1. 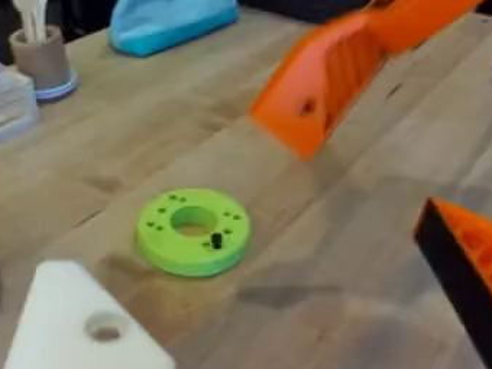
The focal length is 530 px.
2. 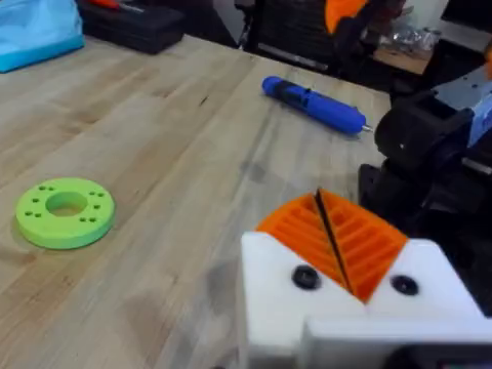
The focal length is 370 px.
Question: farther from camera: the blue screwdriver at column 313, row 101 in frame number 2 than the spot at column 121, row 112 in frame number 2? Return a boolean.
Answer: true

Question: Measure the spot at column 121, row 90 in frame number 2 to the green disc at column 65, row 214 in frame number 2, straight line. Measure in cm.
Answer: As the crow flies, the spot at column 121, row 90 in frame number 2 to the green disc at column 65, row 214 in frame number 2 is 31.8 cm.

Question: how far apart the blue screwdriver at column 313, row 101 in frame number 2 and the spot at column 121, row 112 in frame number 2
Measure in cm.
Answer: Measured in 3D, the distance from the blue screwdriver at column 313, row 101 in frame number 2 to the spot at column 121, row 112 in frame number 2 is 32.9 cm.

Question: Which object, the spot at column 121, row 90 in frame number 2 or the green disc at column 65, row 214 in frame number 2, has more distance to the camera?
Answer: Of the two, the spot at column 121, row 90 in frame number 2 and the green disc at column 65, row 214 in frame number 2, the farther is the spot at column 121, row 90 in frame number 2.

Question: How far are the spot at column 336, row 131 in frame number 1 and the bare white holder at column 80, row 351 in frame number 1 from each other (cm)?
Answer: Between the spot at column 336, row 131 in frame number 1 and the bare white holder at column 80, row 351 in frame number 1, the distance is 50.7 cm.

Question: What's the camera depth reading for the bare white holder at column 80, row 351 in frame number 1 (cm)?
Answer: Measured from the camera, the bare white holder at column 80, row 351 in frame number 1 is 9.6 cm away.

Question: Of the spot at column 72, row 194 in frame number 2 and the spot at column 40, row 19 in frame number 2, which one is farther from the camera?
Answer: Seen from the camera, of the spot at column 40, row 19 in frame number 2 and the spot at column 72, row 194 in frame number 2 the further one is the spot at column 40, row 19 in frame number 2.

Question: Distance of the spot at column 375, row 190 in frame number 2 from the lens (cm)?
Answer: The photo places the spot at column 375, row 190 in frame number 2 at a depth of 46.7 cm.

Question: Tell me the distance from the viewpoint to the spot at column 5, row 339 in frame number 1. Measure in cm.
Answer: The estimated depth of the spot at column 5, row 339 in frame number 1 from the camera is 33.1 cm.

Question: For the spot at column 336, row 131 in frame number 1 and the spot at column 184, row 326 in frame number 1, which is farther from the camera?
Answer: Of the spot at column 336, row 131 in frame number 1 and the spot at column 184, row 326 in frame number 1, the one farther from the camera is the spot at column 336, row 131 in frame number 1.

